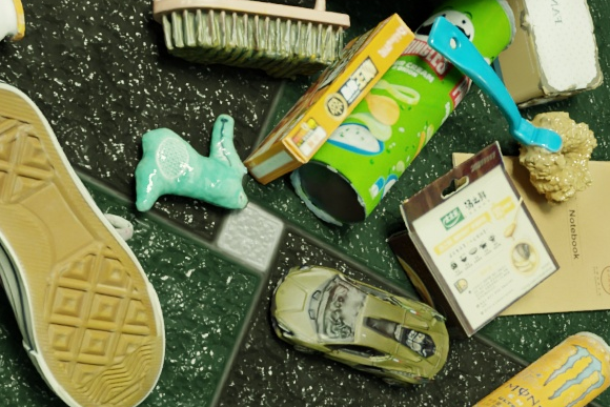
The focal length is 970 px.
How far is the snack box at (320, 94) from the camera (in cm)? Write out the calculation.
Opposite edges: (401, 17), (256, 181)
True size ~ 16.9 cm
Apparent size = sqrt((401 - 256)**2 + (181 - 17)**2) = 219 px
Distance = focal length * true size / apparent size = 970 * 16.9 / 219 = 74.9 cm
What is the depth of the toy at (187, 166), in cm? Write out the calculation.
Opposite edges: (134, 171), (246, 171)
True size ~ 8.2 cm
Apparent size = 246 - 134 = 112 px
Distance = focal length * true size / apparent size = 970 * 8.2 / 112 = 71.0 cm
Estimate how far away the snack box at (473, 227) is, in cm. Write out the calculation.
Opposite edges: (431, 182), (512, 304)
True size ~ 12.4 cm
Apparent size = sqrt((512 - 431)**2 + (304 - 182)**2) = 146 px
Distance = focal length * true size / apparent size = 970 * 12.4 / 146 = 82.4 cm
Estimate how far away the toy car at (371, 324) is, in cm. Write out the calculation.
Opposite edges: (273, 293), (448, 353)
True size ~ 14.8 cm
Apparent size = sqrt((448 - 273)**2 + (353 - 293)**2) = 185 px
Distance = focal length * true size / apparent size = 970 * 14.8 / 185 = 77.6 cm
